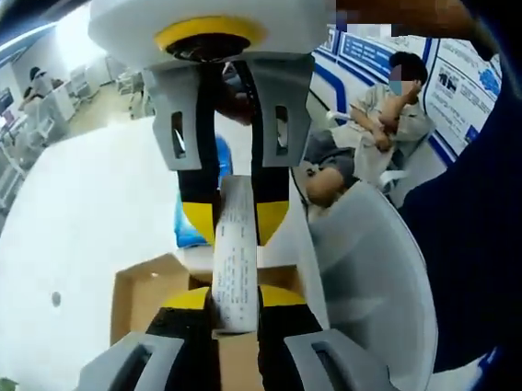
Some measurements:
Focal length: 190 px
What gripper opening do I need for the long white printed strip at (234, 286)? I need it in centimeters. 2.8 cm
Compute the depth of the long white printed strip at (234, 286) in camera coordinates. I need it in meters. 0.112 m
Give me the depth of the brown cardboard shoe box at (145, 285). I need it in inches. 11.4 in
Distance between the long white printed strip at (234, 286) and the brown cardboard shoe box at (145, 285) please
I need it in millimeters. 255 mm
